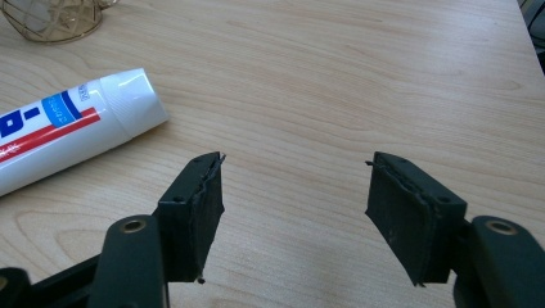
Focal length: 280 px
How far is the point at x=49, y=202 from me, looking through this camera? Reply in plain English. The point at x=49, y=202 is at a depth of 154 millimeters.
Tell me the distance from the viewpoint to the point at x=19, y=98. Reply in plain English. In this image, the depth of the point at x=19, y=98 is roughly 203 millimeters.
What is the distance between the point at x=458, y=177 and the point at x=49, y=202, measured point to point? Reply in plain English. The real-world distance between the point at x=458, y=177 and the point at x=49, y=202 is approximately 237 millimeters.
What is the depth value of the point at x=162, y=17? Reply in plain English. Along the camera's viewing axis, the point at x=162, y=17 is 275 millimeters out.
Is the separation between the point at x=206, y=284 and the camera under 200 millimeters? yep
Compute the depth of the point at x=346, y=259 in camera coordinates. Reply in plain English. The point at x=346, y=259 appears at a camera distance of 138 millimeters.
